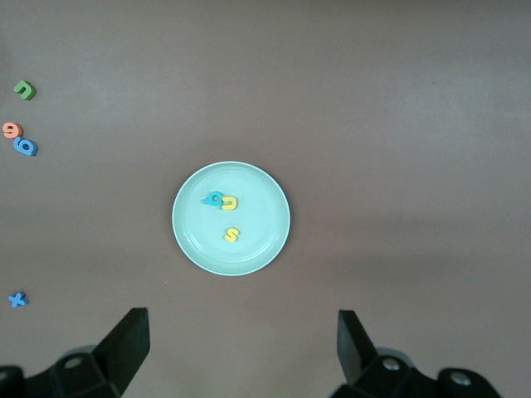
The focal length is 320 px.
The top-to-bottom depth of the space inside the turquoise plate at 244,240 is 1.7 cm.
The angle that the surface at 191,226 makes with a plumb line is 75°.
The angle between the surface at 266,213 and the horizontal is 6°.
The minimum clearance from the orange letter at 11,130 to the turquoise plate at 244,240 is 27.9 cm.
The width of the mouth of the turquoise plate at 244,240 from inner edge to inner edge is 18.7 cm.
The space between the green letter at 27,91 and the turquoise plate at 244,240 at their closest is 28.2 cm.
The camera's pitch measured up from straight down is 10°.
